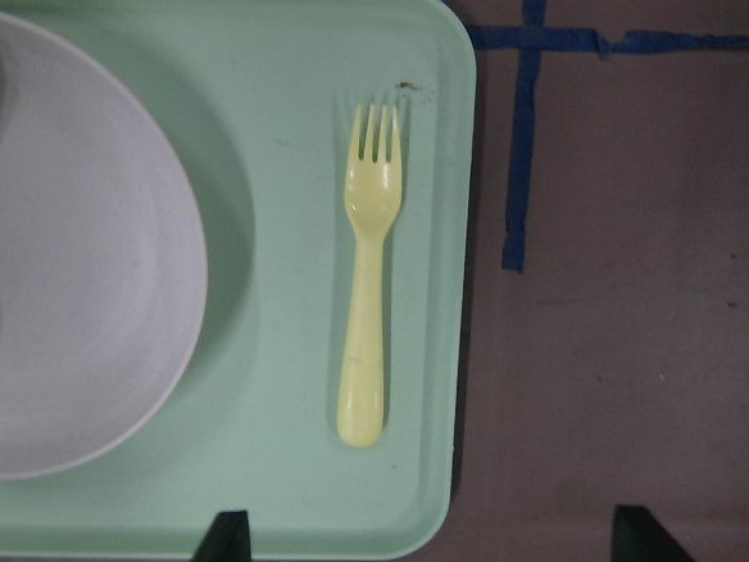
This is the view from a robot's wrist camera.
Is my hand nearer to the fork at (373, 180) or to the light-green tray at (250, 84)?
fork
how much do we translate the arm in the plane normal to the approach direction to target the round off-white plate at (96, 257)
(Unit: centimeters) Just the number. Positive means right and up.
[-14.2, 7.0]
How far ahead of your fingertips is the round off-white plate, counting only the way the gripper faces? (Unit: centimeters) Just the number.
11.3
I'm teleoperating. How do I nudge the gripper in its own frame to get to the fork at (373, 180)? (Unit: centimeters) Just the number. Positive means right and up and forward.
[-1.7, 10.4, 11.5]
